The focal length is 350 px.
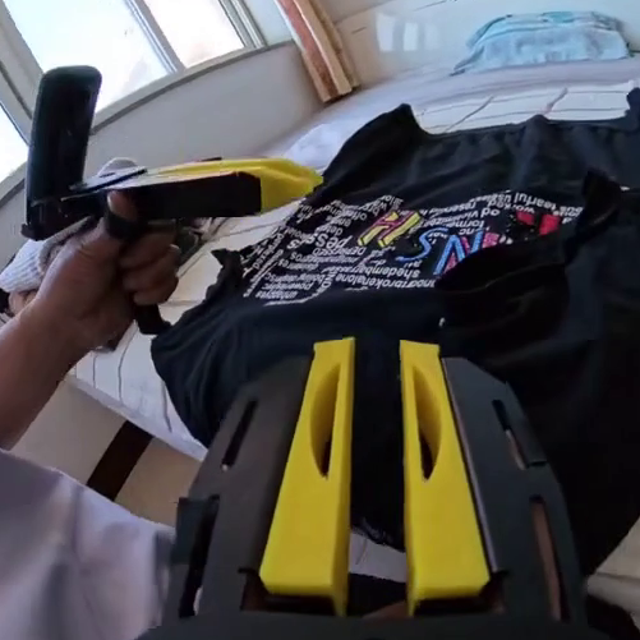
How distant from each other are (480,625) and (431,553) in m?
0.018

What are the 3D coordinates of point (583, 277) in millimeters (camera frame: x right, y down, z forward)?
(182, -38, 209)

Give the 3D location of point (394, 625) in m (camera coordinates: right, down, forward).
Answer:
(0.010, 0.045, 0.040)

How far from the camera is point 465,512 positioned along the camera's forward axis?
60 mm

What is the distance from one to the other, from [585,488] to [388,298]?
0.682 feet

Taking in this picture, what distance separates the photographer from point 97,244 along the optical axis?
20.9 centimetres

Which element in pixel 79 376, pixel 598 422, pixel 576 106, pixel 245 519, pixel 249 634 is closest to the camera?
pixel 249 634

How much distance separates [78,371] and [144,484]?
76.0cm

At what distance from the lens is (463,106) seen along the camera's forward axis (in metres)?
0.825

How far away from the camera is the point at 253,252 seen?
0.526 metres

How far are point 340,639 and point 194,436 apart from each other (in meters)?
0.398

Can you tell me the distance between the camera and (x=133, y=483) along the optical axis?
1.407 metres

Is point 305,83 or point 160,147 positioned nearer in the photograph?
point 160,147

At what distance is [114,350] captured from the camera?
65.5 cm

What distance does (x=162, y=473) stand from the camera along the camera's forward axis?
1.352 m

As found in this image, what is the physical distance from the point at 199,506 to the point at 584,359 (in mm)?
210

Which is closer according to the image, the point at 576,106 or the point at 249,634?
the point at 249,634

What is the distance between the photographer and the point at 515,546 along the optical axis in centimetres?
5.2

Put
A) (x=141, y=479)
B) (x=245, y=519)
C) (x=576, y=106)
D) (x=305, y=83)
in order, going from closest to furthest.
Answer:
(x=245, y=519)
(x=576, y=106)
(x=141, y=479)
(x=305, y=83)

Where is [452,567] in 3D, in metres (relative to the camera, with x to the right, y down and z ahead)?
(0.023, 0.045, 0.051)

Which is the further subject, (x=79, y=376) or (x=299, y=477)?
(x=79, y=376)

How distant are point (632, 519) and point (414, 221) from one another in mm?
349

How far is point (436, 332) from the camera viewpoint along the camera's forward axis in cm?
24.9
